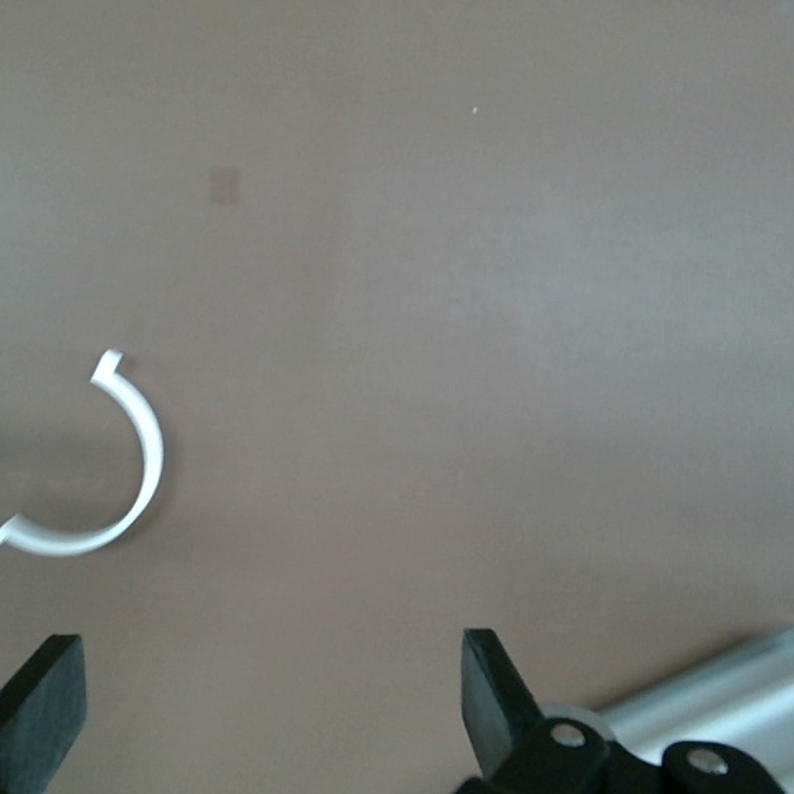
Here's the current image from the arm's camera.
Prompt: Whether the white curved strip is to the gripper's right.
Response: No.

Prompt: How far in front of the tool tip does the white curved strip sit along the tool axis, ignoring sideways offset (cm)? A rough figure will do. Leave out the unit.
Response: 36

